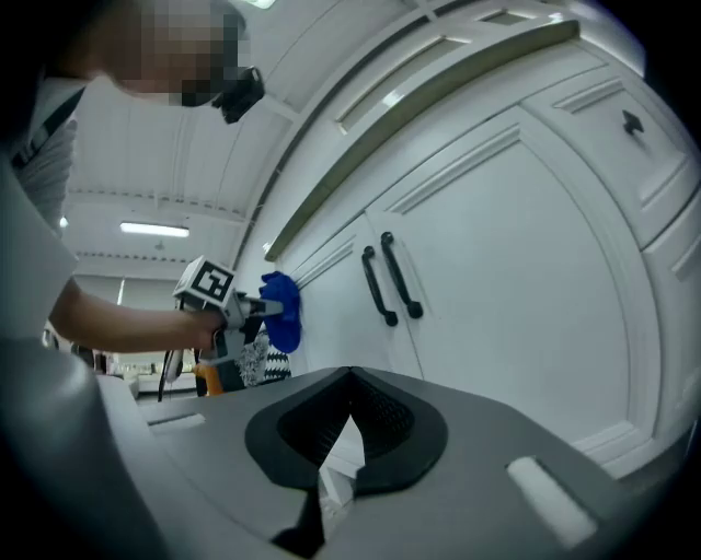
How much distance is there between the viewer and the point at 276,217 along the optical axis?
179.2 cm

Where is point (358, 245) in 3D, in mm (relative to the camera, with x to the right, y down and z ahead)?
(13, -63, 266)

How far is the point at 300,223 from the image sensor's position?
0.373 meters

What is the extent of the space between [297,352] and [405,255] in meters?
0.329

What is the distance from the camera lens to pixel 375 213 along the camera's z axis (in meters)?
0.243

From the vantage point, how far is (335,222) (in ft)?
0.995

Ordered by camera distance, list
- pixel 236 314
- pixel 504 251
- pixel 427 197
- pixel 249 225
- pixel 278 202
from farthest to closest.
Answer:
pixel 249 225 > pixel 278 202 > pixel 236 314 > pixel 427 197 > pixel 504 251

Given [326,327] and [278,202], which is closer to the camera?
[326,327]

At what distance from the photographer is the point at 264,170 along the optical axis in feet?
6.098

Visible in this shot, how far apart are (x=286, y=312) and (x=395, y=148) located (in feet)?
1.212

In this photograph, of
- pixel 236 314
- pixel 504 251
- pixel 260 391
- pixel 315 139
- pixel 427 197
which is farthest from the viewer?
pixel 315 139

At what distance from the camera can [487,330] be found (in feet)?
0.456

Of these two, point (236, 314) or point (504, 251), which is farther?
point (236, 314)

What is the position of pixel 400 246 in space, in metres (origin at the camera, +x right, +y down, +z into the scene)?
(0.066, -0.050, 0.213)

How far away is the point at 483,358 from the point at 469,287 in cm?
7.8

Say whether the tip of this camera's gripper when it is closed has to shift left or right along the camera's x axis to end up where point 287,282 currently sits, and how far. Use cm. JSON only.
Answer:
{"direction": "left", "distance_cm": 13.7}

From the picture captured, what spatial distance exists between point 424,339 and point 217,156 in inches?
110.74

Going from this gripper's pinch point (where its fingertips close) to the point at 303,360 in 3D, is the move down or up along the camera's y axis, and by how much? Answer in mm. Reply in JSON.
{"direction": "down", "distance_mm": 123}

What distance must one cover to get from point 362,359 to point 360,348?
1.8cm

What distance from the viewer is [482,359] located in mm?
139

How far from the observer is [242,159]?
1.647m

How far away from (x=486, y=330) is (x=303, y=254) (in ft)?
1.174

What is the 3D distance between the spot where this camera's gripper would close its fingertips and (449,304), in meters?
0.136

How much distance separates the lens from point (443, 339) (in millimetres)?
169

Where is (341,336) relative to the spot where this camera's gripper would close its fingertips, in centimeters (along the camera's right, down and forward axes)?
(-1.0, 3.8, 17.4)

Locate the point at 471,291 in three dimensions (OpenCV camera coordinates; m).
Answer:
(0.129, 0.008, 0.154)

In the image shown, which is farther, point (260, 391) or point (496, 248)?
point (496, 248)
